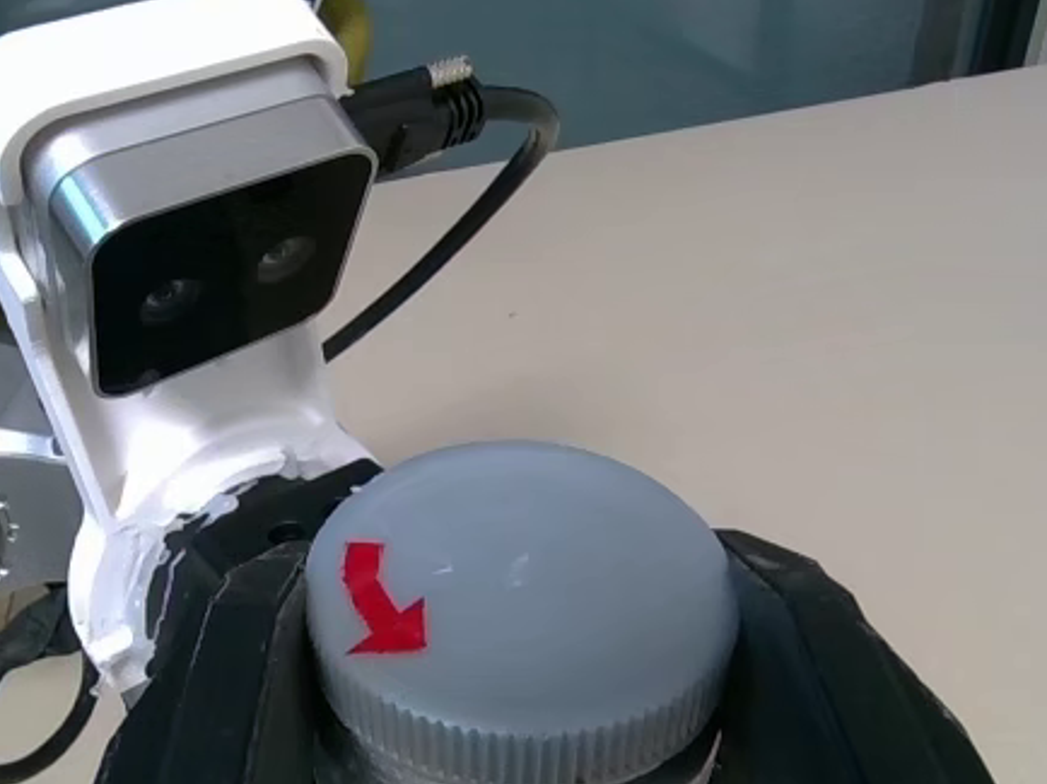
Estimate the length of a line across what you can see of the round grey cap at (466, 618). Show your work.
Physical size ~ 5.0 cm
Edges: (309, 618), (737, 618)
Apparent size = 737 - 309 = 428 px
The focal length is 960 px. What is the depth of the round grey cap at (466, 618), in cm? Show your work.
Depth = focal length * physical size / apparent size = 960 * 5.0 / 428 = 11.2 cm
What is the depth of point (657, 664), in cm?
10.7
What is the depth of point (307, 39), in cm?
13.5
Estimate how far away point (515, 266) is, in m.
0.562
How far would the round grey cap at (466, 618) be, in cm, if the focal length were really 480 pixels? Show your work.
Depth = focal length * physical size / apparent size = 480 * 5.0 / 428 = 5.6 cm
